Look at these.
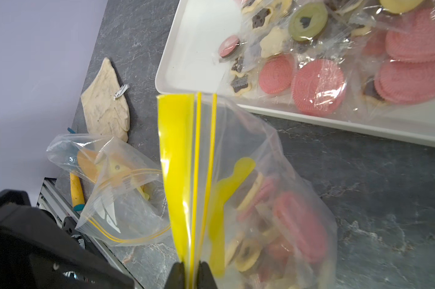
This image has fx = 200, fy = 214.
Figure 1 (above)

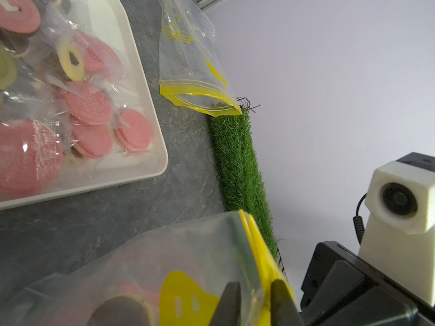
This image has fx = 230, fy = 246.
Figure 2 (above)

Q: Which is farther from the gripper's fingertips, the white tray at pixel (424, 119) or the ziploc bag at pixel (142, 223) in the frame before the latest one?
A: ziploc bag
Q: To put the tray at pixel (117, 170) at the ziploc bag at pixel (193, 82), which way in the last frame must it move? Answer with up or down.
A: up
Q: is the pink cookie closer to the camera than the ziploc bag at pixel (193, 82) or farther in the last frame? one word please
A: closer
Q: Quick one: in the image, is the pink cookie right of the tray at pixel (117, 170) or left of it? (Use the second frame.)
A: left
